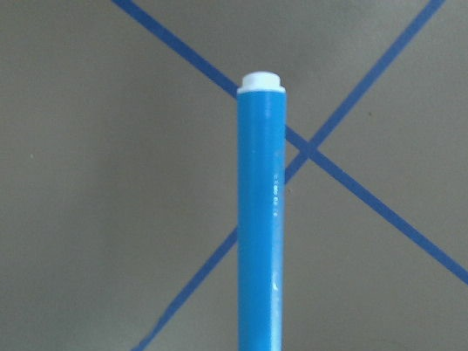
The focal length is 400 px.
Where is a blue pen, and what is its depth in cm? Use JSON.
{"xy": [261, 95], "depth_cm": 12.2}
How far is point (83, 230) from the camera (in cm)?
37.0
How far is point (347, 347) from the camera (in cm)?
40.9
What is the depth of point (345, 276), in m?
0.388
